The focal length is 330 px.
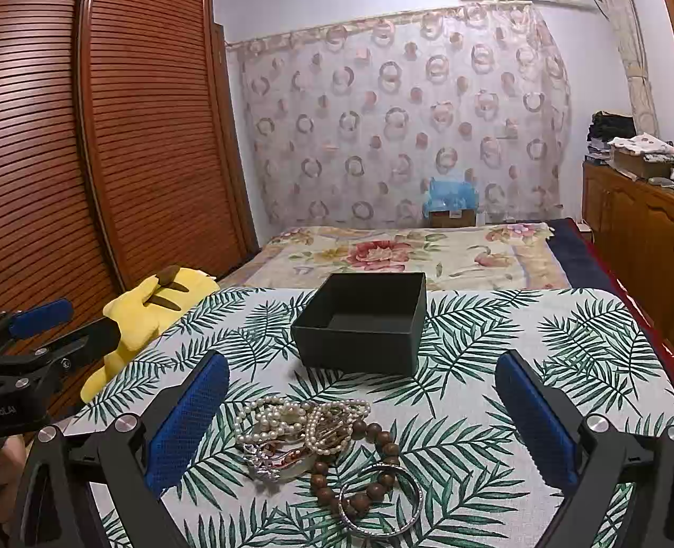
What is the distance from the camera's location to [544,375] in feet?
0.876

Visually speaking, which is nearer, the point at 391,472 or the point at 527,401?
the point at 527,401

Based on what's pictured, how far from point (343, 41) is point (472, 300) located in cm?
214.1

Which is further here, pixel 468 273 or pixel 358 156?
pixel 358 156

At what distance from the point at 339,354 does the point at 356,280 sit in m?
0.123

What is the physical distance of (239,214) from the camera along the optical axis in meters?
1.538

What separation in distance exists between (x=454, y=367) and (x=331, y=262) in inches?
41.54

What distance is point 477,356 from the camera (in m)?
0.319

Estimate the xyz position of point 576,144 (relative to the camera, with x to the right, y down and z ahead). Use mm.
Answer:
(1608, -875, 1650)

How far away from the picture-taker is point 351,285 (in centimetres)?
43.2

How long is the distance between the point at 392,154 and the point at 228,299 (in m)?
1.837

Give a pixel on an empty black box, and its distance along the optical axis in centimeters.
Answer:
(365, 322), 42.0 centimeters

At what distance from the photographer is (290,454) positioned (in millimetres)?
249

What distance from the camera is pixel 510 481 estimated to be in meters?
0.184

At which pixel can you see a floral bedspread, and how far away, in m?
(407, 250), 1.327 m

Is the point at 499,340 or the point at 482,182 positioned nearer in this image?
the point at 499,340

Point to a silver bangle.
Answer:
(381,503)

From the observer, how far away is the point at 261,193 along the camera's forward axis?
246.0cm

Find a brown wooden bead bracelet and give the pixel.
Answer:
(365,463)

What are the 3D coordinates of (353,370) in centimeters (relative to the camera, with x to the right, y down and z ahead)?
(1.7, 10.3, 33.8)

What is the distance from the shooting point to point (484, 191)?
199.2 cm
